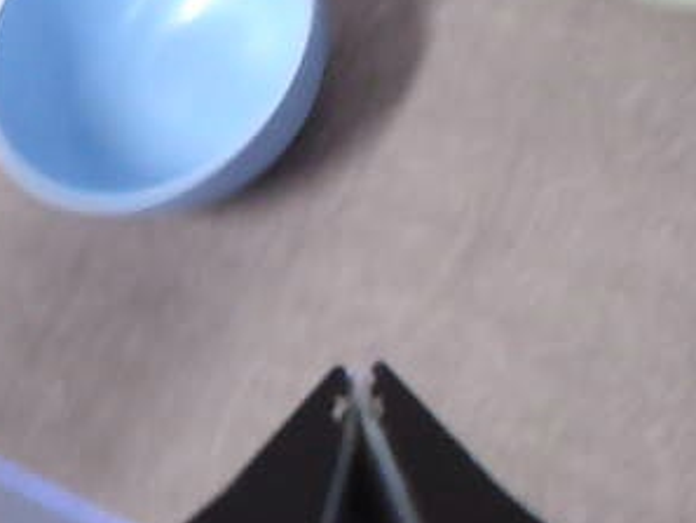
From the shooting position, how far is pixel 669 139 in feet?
1.16

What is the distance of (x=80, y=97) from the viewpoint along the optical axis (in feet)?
1.41

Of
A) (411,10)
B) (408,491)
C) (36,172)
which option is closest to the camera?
(408,491)

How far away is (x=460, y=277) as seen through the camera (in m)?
0.37

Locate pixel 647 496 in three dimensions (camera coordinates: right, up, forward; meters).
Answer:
(0.091, -0.071, 0.327)

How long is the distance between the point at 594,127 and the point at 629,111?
1.3cm

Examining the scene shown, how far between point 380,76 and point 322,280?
0.271 feet

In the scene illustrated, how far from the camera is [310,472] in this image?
0.10 metres

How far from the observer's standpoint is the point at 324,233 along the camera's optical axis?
1.281ft

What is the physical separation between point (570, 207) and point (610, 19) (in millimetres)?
72

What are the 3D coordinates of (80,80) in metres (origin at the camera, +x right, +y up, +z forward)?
(-0.110, 0.074, 0.432)

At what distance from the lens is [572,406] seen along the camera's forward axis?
0.34 meters

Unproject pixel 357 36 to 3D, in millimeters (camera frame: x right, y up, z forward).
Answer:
(4, 89, 411)

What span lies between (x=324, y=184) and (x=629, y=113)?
0.11 m

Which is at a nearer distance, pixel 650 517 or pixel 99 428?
pixel 650 517

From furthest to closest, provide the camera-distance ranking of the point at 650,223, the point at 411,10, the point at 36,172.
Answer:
1. the point at 411,10
2. the point at 36,172
3. the point at 650,223

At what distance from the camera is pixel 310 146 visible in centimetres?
40.4

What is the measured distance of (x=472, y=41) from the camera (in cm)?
39.2

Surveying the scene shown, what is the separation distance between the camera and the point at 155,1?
1.436 ft

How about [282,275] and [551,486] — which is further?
[282,275]

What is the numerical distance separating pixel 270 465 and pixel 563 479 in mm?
249

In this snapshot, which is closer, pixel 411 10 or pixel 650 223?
pixel 650 223

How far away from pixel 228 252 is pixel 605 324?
144 mm
